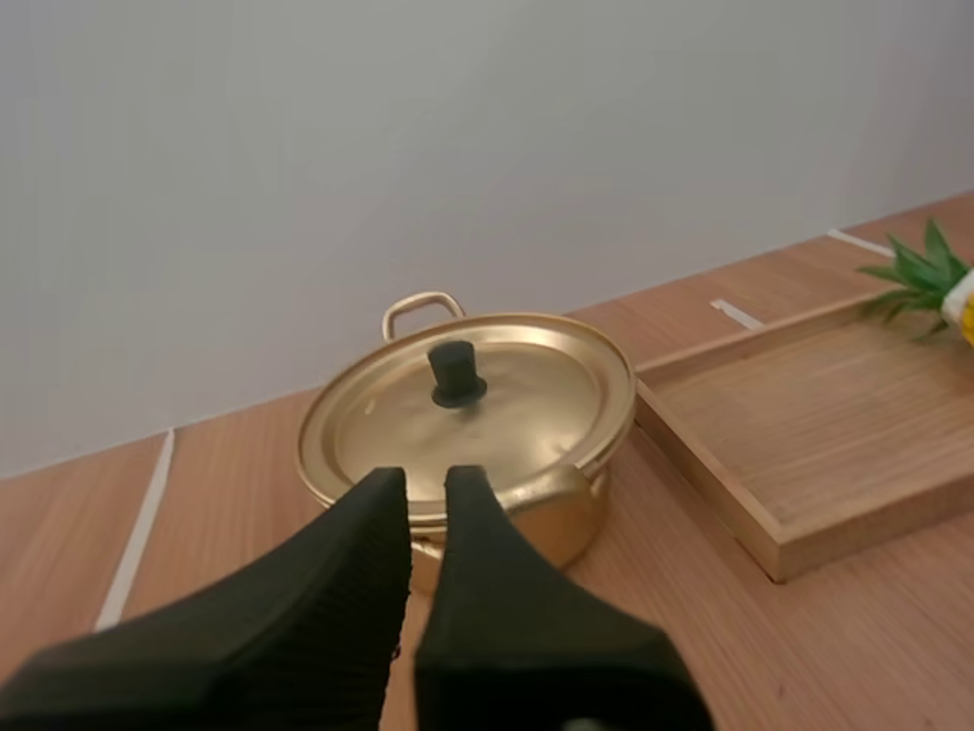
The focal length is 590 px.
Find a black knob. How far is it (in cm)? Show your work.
Location: (454, 375)
Edge pixels: (453, 340), (460, 406)
Size in pixels = √((460 − 453)² + (406 − 340)²) = 66 px
Actual size ≈ 3.2 cm
Depth = focal length × actual size / size in pixels = 590 × 3.2 / 66 = 28.6 cm
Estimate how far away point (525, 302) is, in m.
0.514
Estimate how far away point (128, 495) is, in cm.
41.1
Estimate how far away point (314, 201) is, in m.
0.430
